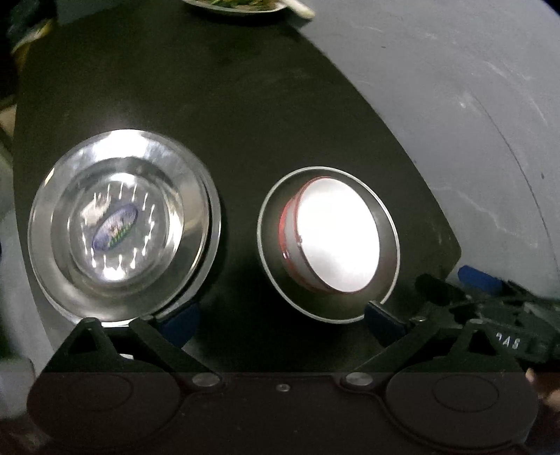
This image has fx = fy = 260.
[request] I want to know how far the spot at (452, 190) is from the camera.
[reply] about 31.9 cm
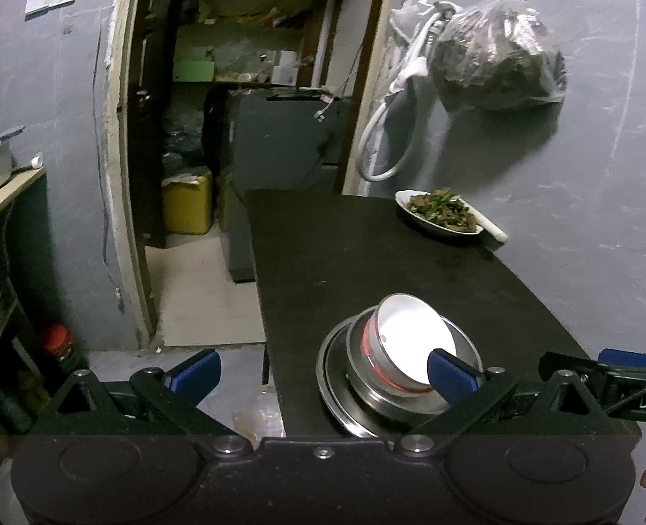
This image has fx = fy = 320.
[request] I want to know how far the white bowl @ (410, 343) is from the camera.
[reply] about 25.7 cm
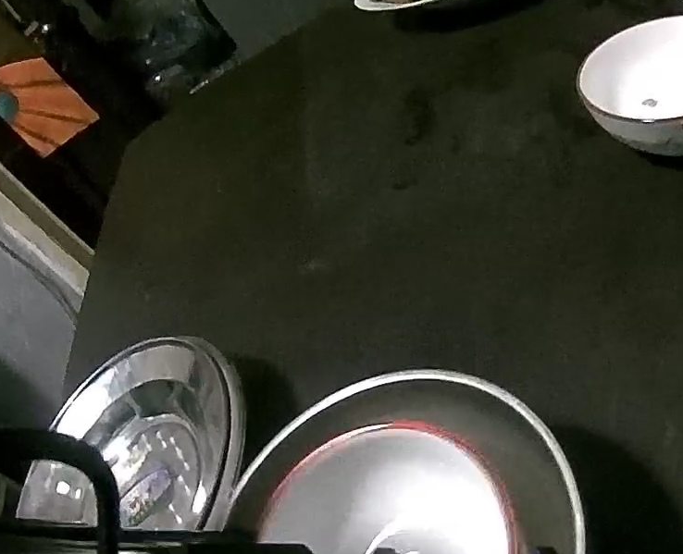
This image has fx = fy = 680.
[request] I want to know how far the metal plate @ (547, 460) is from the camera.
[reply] about 16.4 cm
